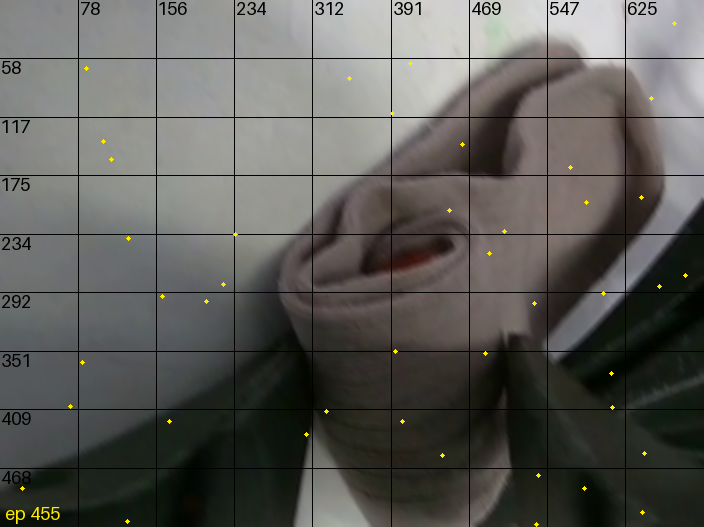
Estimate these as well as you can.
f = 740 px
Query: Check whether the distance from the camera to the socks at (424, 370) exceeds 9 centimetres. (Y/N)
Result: Y
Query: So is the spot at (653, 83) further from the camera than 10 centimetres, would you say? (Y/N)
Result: Y
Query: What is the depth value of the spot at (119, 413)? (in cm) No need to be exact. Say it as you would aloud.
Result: thirteen centimetres
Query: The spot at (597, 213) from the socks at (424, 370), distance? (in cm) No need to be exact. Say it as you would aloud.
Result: eight centimetres
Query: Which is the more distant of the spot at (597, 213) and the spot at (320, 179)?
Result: the spot at (597, 213)
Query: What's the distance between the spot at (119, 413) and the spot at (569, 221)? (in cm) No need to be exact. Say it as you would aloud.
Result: eleven centimetres
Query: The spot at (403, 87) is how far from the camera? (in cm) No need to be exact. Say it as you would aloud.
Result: fifteen centimetres
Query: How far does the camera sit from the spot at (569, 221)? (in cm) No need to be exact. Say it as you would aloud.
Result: eighteen centimetres
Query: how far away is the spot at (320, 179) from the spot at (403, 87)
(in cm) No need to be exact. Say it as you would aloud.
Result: three centimetres
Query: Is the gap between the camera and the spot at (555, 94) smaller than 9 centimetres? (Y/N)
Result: N
